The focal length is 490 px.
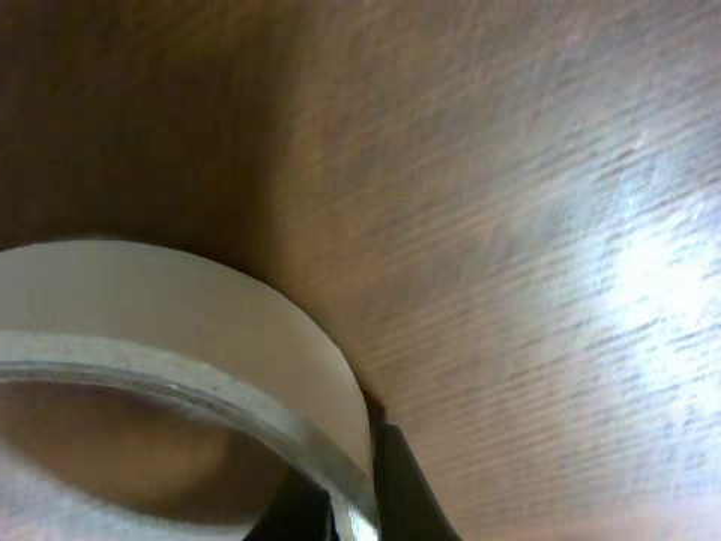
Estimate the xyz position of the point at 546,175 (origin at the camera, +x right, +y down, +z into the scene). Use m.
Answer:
(0.026, -0.014, 0.070)

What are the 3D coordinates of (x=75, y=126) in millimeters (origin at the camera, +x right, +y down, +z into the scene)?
(-39, -20, 66)

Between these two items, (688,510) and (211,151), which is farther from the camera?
(688,510)

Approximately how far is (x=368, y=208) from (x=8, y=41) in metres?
0.05

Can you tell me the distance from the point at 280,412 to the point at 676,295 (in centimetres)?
6.6

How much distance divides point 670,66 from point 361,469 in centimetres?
6.9

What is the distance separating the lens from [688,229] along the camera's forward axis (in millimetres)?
74

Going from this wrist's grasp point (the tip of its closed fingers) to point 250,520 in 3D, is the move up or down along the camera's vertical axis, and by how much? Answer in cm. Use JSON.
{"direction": "down", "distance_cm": 2.2}

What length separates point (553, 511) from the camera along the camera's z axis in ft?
0.36

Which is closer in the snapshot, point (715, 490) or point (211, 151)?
point (211, 151)

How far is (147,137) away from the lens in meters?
0.07

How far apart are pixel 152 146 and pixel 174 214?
0.01m

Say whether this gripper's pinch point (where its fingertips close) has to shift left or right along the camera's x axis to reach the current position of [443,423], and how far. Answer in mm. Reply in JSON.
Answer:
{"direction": "right", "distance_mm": 17}

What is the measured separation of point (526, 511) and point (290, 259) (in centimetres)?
8.1

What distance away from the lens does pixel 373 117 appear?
65 mm

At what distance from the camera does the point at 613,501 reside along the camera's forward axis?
0.353 feet

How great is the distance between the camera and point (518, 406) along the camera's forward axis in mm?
93

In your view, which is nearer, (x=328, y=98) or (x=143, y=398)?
(x=328, y=98)

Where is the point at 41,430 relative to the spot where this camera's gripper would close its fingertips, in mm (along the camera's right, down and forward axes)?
(-62, -3, 1)

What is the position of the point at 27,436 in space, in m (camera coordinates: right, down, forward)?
(-0.067, 0.033, 0.096)

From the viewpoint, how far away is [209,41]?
61 millimetres

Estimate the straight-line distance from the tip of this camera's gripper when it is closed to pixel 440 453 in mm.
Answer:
18

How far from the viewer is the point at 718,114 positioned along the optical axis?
0.214 feet

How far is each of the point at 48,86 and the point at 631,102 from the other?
0.08m

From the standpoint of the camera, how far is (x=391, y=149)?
0.222ft
